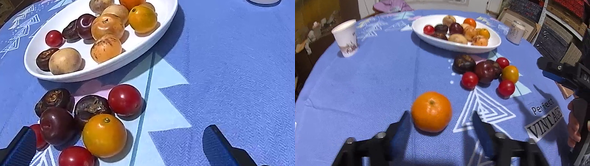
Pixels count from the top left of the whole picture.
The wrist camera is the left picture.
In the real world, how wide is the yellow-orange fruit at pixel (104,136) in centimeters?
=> 3.7 cm
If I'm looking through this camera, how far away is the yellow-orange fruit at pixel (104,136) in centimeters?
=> 16.1 cm
